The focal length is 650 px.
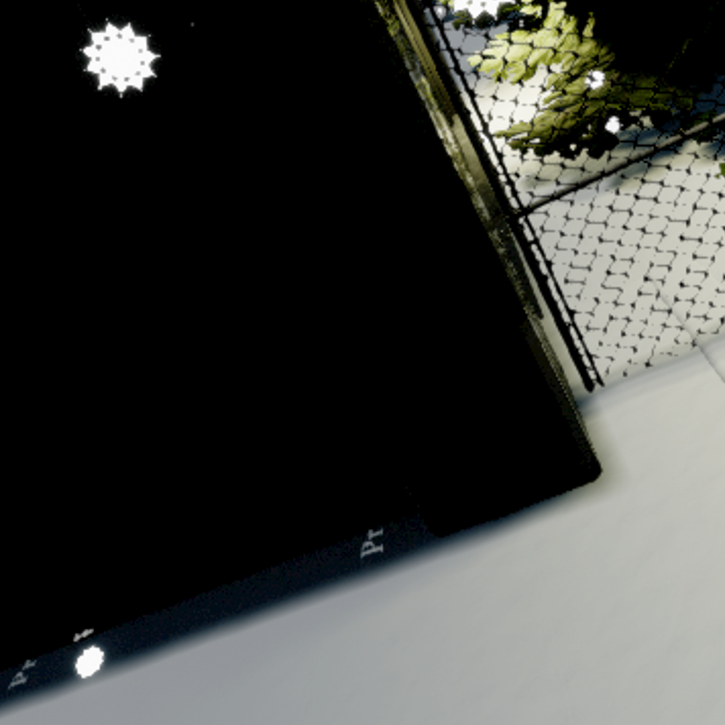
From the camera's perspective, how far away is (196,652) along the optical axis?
4.08 metres

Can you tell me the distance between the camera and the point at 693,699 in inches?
100

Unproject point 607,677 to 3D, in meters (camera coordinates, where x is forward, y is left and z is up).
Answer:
(2.77, -0.99, -1.22)

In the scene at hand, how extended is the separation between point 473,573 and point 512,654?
48 centimetres

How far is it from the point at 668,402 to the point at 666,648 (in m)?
1.36

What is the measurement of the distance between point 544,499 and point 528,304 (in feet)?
3.40

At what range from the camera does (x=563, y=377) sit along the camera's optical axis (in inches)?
147

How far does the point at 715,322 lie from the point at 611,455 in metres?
1.09

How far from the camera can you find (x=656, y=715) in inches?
102

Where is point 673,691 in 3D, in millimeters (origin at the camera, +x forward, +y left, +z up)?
(2602, -1177, -1205)

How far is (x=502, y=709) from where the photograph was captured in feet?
9.53

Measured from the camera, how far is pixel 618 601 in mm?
2962

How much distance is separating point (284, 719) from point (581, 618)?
1497 millimetres

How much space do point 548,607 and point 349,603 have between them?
3.68ft

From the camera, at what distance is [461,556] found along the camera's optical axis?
3.59 meters

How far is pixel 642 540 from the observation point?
309 centimetres

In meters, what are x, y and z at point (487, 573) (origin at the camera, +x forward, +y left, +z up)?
(3.42, -0.64, -1.01)

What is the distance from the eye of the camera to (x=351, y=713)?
3271 millimetres
